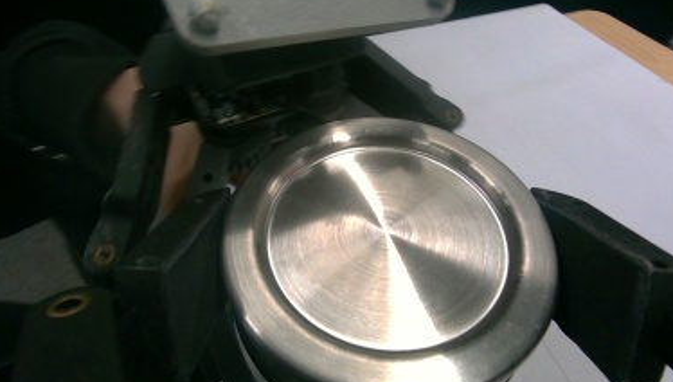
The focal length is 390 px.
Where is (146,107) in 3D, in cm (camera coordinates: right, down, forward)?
(-5.5, -2.4, 11.4)

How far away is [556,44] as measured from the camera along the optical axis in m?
0.468

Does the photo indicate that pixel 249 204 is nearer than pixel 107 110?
Yes

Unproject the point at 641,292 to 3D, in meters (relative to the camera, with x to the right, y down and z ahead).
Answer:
(0.050, 0.017, 0.062)

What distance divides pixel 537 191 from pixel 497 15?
1.687 feet

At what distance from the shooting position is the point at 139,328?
0.201ft

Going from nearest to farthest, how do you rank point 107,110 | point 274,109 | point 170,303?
point 170,303 < point 274,109 < point 107,110

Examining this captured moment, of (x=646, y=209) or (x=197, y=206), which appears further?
(x=646, y=209)

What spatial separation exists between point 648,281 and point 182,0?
0.093 meters

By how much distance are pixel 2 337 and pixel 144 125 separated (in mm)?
280

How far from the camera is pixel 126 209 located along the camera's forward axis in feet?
0.355

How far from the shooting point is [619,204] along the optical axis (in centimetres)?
30.9

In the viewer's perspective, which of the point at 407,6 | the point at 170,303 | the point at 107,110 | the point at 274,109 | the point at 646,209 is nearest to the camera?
the point at 170,303

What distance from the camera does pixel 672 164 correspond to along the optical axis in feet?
1.100

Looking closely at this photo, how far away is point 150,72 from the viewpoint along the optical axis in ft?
0.379

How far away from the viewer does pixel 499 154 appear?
349 mm

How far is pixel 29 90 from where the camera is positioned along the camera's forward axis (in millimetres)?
208

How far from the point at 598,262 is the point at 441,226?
0.029 m

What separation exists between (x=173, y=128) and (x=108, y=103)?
0.101 m

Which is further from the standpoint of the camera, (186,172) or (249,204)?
(186,172)

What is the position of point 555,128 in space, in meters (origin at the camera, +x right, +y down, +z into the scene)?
(0.209, -0.059, 0.368)

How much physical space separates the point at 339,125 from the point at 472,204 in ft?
0.113

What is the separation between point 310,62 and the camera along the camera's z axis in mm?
100
